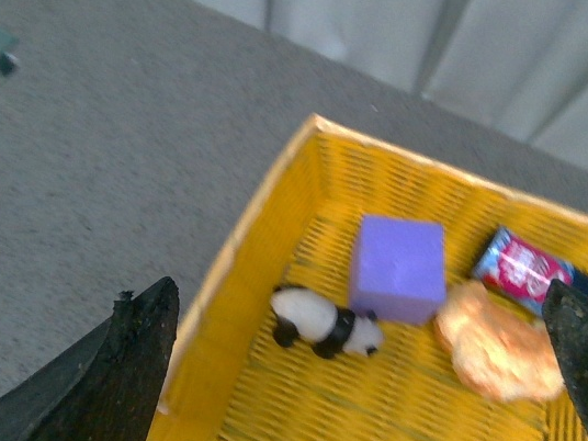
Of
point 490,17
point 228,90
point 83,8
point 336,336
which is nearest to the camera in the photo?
point 336,336

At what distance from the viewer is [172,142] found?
1.353 ft

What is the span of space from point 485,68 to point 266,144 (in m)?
0.220

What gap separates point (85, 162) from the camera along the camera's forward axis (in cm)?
39.3

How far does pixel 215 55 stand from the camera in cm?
47.5

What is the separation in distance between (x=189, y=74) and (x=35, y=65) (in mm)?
151

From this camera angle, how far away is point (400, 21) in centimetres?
41.3

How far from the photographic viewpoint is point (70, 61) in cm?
45.4

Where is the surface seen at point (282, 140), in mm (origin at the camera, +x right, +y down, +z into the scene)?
(-11, -77, 422)

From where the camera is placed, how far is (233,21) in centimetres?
50.8

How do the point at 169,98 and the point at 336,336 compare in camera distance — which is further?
the point at 169,98

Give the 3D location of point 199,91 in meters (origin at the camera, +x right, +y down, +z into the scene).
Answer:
(-0.096, -0.131, 0.447)

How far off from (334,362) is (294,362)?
0.029 meters

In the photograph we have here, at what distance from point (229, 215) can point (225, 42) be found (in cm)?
22.6

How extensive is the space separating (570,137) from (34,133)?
20.02 inches

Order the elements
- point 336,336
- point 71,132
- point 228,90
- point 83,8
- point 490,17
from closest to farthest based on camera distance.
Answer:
point 336,336
point 490,17
point 71,132
point 228,90
point 83,8

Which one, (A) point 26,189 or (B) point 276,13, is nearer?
(A) point 26,189

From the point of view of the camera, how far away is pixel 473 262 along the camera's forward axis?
0.361 meters

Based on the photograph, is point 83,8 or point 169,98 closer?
point 169,98

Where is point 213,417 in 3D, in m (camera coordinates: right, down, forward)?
(-0.051, 0.125, 0.281)

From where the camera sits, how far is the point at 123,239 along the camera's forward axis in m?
0.359

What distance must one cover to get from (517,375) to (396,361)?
0.268 feet

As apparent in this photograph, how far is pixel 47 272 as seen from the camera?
341 mm
